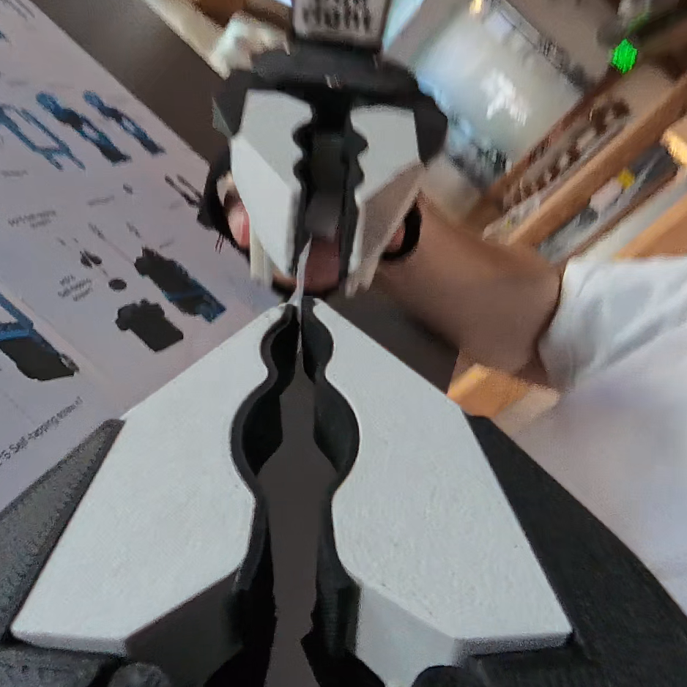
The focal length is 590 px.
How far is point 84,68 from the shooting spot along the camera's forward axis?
1.174 ft

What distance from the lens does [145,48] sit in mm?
454

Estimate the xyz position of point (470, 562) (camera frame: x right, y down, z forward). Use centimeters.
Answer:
(1.5, 2.7, 7.3)

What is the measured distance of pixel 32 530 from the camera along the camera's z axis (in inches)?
2.90

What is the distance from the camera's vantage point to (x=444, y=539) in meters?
0.07

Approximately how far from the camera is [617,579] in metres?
0.07

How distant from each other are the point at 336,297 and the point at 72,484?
0.30 metres

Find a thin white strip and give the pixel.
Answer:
(299, 286)

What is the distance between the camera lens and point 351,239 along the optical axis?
0.569 feet

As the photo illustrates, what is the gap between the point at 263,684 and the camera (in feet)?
0.53

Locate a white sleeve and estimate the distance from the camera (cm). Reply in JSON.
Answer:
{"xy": [665, 343], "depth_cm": 34.9}

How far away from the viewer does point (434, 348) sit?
42.8 centimetres

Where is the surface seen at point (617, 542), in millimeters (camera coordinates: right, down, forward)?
(34, 25, 76)
